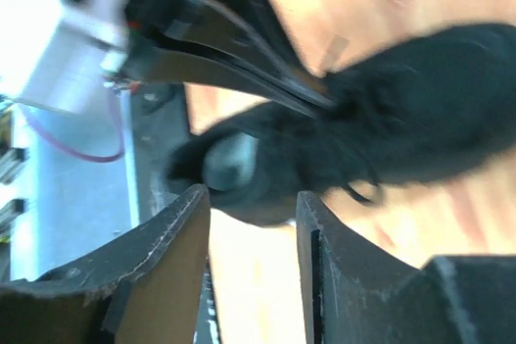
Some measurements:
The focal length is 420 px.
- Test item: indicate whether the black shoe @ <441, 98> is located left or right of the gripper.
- right
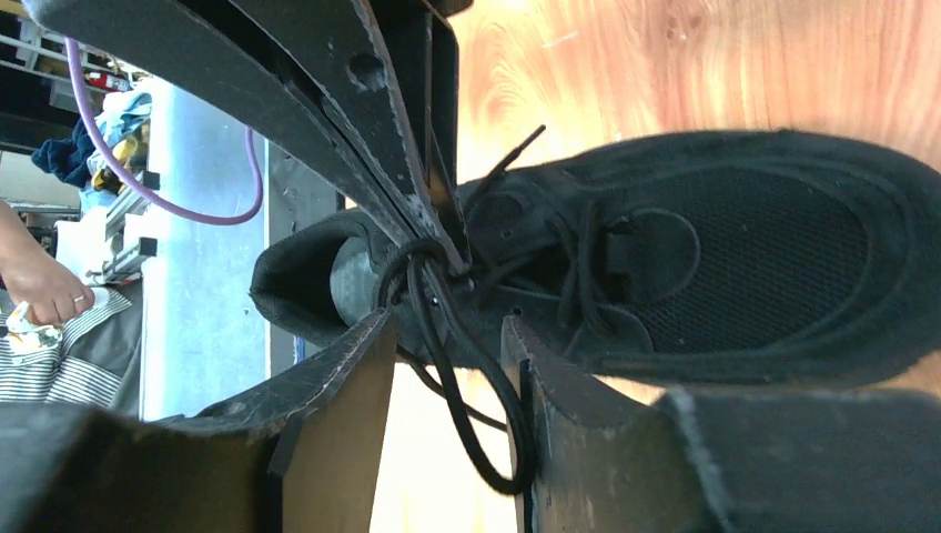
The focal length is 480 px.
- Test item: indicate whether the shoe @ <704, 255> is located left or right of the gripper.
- right
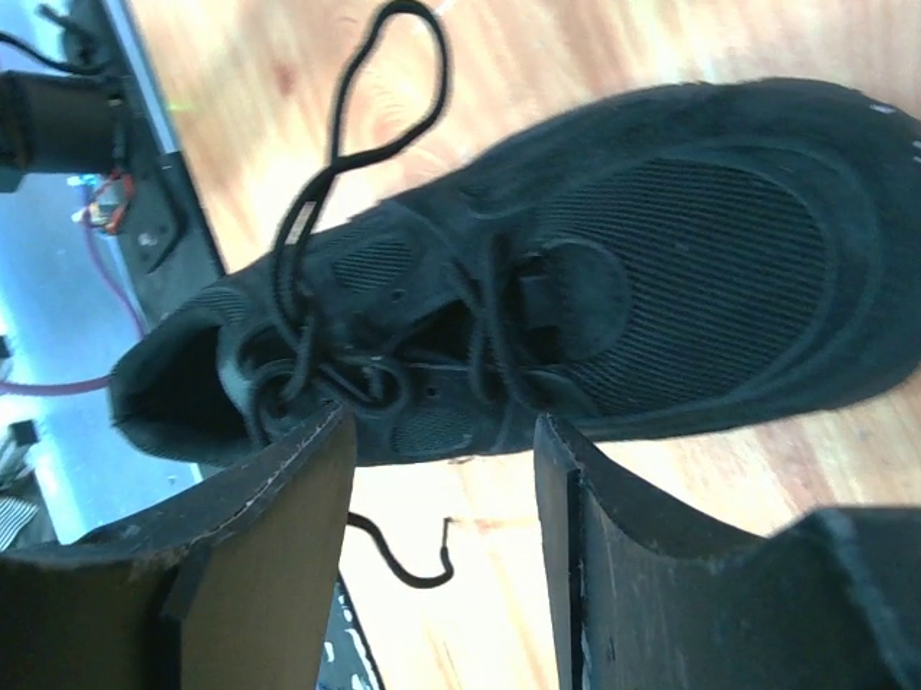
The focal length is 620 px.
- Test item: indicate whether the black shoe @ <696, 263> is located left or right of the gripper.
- right
